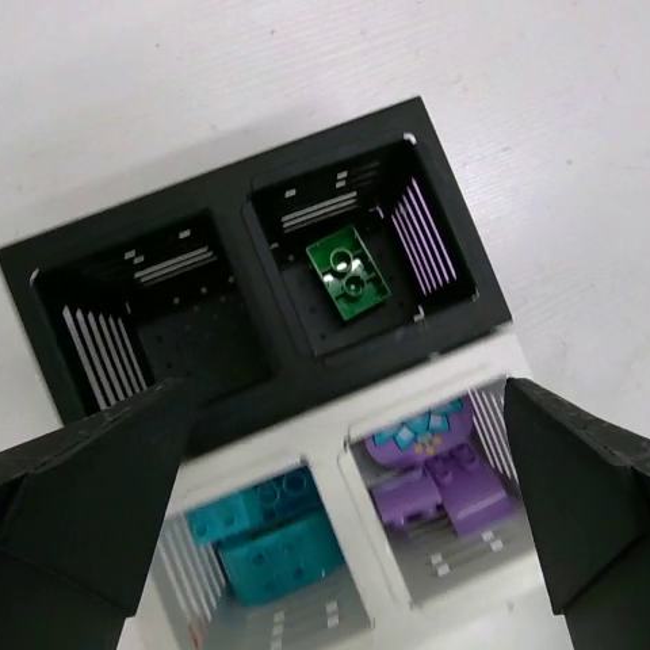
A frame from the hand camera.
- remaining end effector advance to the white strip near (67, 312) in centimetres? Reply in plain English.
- The remaining forward travel before the fingers are even with the white strip near (67, 312) is 6.9 cm.
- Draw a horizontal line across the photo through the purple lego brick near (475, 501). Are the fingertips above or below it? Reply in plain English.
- The fingertips appear above the purple lego brick near (475, 501) in the photo.
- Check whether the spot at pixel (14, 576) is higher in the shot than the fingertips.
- No.
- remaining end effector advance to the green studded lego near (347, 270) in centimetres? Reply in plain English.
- The remaining forward travel before the fingers are even with the green studded lego near (347, 270) is 13.8 cm.
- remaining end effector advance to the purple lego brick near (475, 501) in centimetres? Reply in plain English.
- The remaining forward travel before the fingers are even with the purple lego brick near (475, 501) is 2.1 cm.
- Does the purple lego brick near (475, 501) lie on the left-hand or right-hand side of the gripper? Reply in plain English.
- Relative to the end effector, the purple lego brick near (475, 501) falls on the right.
